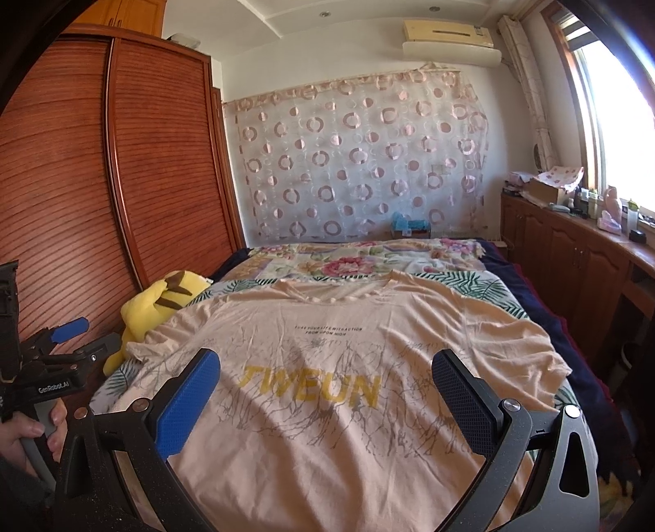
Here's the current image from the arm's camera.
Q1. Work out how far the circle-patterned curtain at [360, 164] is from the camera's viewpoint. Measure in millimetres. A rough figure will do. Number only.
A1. 1881

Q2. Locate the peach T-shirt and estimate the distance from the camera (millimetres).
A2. [340, 360], 305 millimeters

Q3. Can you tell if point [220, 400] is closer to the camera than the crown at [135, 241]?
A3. Not in frame

